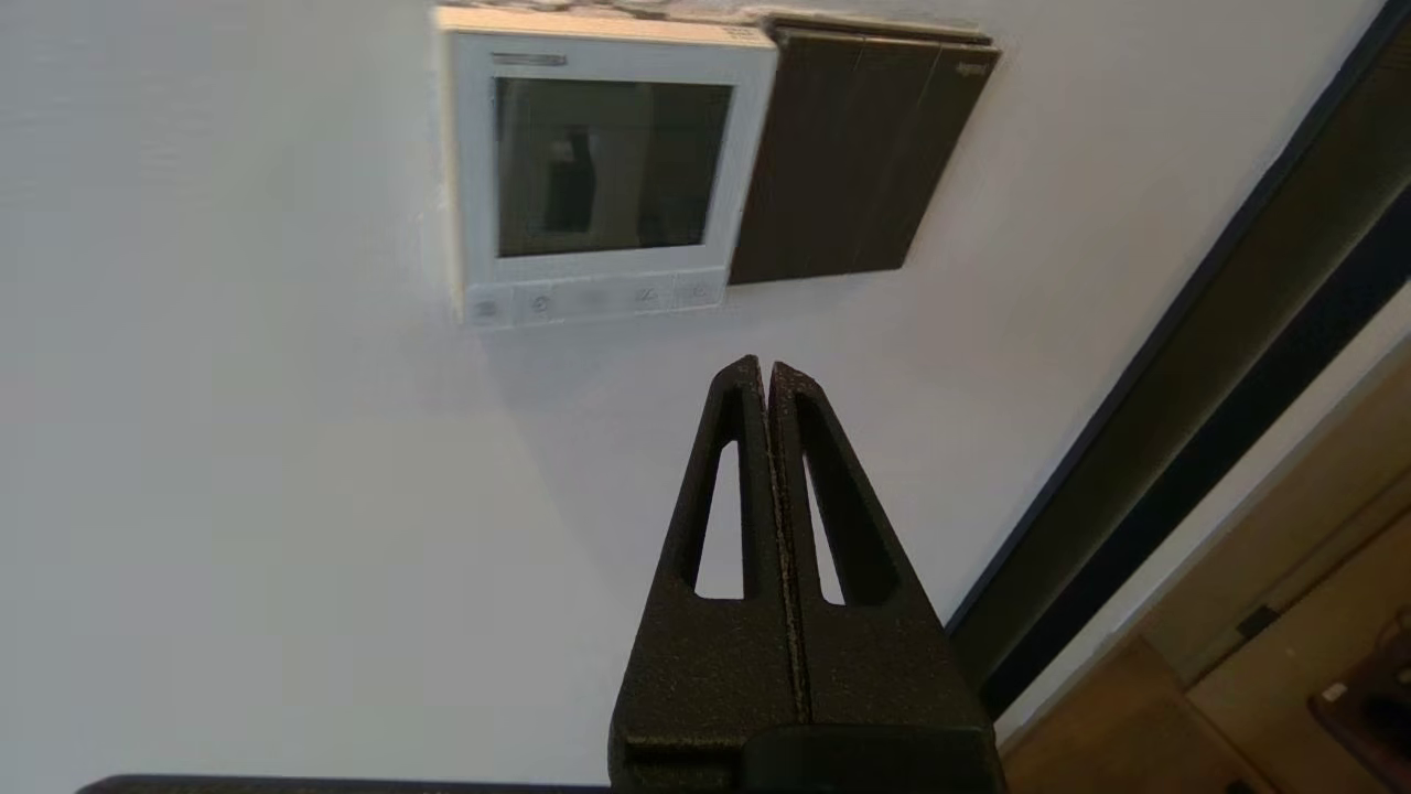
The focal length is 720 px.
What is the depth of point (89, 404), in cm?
19.4
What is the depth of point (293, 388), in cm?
22.2
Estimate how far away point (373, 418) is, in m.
0.242
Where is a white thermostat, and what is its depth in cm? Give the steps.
Location: (604, 108)
Edges: (447, 166), (750, 178)
Size in pixels = sqrt((750 - 447)^2 + (178 - 166)^2) = 303 px
Real size: about 8.6 cm
Distance from the camera = focal length * real size / size in pixels = 720 * 8.6 / 303 = 20.4 cm
